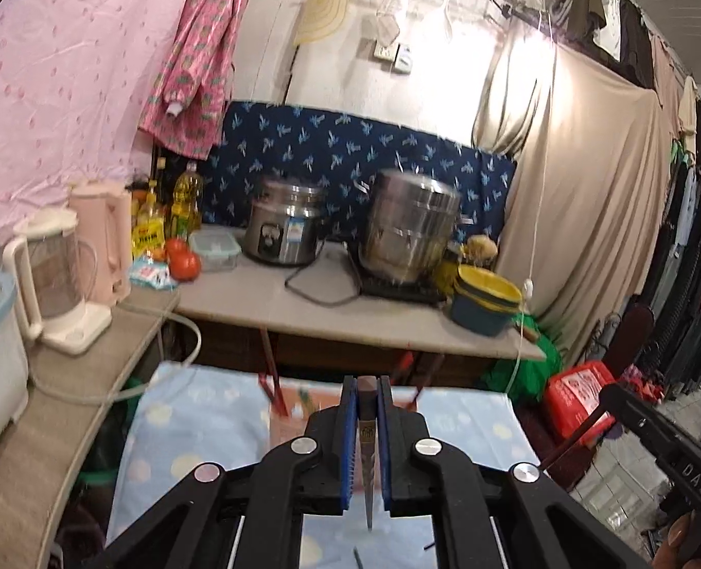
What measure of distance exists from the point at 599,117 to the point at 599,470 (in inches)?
75.37

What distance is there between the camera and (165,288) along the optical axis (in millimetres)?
652

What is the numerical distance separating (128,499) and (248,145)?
1.117m

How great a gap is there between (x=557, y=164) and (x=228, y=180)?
127.3 cm

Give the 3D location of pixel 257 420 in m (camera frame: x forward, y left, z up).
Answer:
(0.470, 0.156, -0.221)

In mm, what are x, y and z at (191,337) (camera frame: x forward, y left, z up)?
(804, 448, -142)

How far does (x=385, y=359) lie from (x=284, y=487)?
87.3 cm

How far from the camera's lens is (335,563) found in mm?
274

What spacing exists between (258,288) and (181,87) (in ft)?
2.255

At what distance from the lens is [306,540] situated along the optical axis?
0.975 ft

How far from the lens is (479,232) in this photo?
117.3 centimetres

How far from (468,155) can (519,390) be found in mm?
918

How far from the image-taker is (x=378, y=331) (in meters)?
0.768

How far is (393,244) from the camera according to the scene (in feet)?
2.892

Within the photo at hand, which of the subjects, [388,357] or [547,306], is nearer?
[388,357]

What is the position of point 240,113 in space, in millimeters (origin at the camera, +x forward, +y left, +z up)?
(991, 407, 629)

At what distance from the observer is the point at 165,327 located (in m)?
0.758

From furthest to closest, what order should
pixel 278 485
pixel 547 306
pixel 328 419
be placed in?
pixel 547 306 → pixel 328 419 → pixel 278 485

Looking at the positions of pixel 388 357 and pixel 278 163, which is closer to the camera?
pixel 388 357

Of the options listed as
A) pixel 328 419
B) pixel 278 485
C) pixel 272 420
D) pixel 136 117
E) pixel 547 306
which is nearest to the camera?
pixel 278 485

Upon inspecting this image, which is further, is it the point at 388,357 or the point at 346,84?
the point at 346,84

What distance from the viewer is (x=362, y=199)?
1.197m

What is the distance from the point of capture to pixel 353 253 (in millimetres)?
1103
